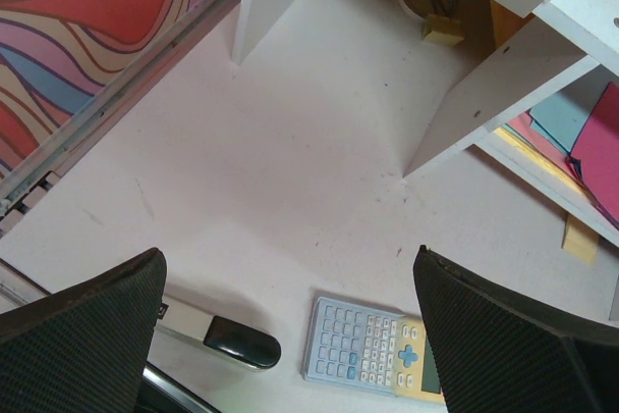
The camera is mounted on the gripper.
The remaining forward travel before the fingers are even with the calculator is 6.4 cm.
